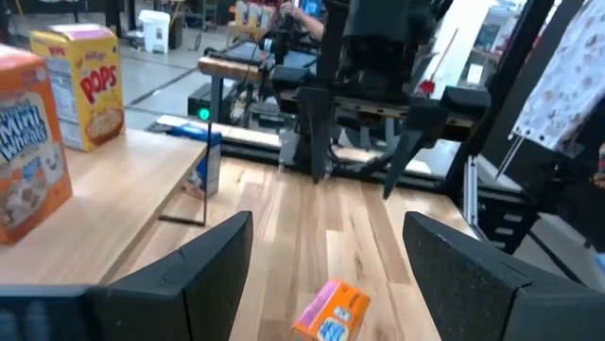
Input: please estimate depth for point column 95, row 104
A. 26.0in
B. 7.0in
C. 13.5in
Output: C
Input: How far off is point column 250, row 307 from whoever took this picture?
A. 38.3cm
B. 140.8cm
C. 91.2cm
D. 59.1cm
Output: A
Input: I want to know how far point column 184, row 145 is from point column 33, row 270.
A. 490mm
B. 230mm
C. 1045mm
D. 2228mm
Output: B
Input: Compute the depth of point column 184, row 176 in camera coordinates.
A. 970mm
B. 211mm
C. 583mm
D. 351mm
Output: D
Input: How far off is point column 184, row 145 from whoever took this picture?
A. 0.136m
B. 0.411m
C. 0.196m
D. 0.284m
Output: B
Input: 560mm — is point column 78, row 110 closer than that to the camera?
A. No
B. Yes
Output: B
